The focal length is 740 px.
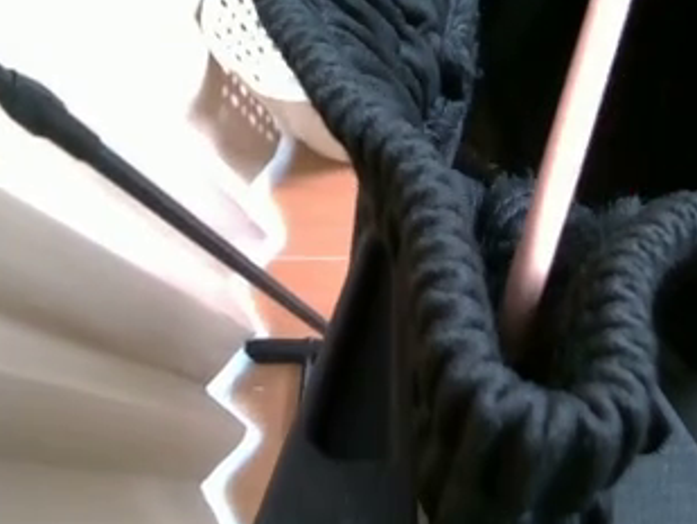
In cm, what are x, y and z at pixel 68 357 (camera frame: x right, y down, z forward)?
(-34.4, 12.0, 94.1)

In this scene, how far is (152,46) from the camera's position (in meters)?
1.13

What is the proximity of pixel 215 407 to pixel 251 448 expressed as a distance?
11.5 centimetres

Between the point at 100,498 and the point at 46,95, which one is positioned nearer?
the point at 46,95

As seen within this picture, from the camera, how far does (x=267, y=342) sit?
135.1 centimetres

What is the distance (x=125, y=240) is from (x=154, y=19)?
0.34 meters

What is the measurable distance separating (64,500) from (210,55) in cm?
71.3

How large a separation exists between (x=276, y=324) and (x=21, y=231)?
0.61 metres

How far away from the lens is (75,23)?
0.93m

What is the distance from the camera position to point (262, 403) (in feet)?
4.39

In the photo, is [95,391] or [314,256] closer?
[95,391]

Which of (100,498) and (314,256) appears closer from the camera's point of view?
(100,498)

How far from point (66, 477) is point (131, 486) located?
0.14 m

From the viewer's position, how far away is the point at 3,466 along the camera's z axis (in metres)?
0.87

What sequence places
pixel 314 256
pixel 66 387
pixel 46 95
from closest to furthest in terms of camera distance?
1. pixel 46 95
2. pixel 66 387
3. pixel 314 256

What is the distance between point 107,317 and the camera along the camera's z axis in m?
1.03

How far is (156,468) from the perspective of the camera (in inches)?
44.50

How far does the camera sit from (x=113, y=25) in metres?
1.05

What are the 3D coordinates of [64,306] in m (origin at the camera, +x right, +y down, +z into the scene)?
(-0.356, 0.056, 0.961)

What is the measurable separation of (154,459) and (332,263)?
0.48 metres

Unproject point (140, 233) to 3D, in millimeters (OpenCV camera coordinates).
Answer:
(-295, -40, 1089)

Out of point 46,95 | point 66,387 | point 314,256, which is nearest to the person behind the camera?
point 46,95

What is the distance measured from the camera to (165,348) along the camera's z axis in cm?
117.8
